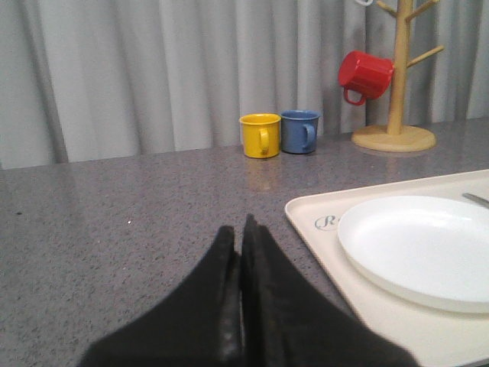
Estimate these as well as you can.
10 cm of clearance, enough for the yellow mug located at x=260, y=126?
Yes.
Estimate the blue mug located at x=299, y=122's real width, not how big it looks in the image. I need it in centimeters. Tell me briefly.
Side to side, the width of the blue mug located at x=299, y=122 is about 6.7 cm.
